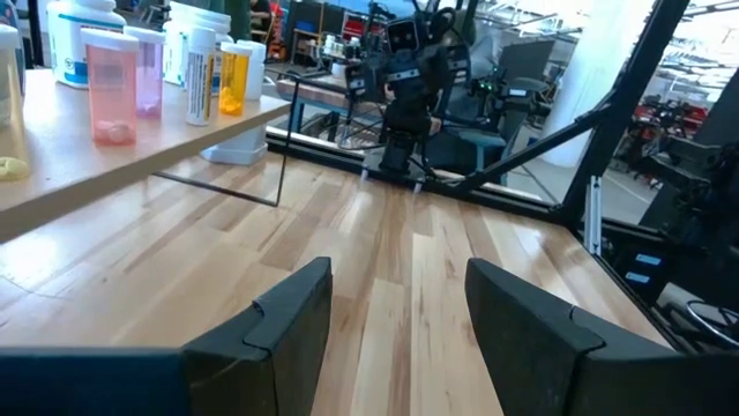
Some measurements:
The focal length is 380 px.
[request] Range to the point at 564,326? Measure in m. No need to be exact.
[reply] ~0.07 m
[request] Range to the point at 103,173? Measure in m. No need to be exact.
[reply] ~0.19 m
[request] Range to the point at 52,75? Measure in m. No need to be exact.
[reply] ~0.33 m
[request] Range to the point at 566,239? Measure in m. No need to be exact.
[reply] ~0.68 m
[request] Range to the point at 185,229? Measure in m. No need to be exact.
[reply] ~0.43 m
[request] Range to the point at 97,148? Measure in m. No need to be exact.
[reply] ~0.21 m
